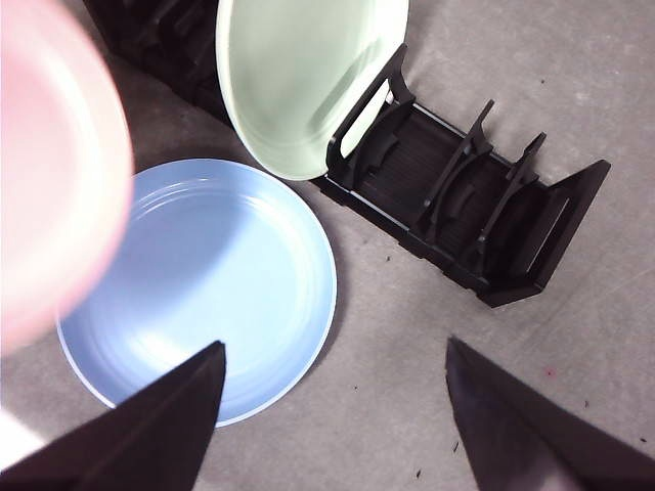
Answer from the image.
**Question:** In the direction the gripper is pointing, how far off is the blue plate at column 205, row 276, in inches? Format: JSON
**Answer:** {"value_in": 8.9}

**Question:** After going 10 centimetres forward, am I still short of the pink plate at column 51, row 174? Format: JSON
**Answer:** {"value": true}

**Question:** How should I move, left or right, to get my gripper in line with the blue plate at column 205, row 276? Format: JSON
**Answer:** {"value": "left"}

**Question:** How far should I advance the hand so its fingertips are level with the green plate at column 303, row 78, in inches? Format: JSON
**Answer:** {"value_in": 10.4}

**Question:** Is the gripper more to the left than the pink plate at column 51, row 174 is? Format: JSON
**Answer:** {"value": false}

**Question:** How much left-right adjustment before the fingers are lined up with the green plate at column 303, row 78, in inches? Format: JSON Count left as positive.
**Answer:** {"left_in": 1.0}

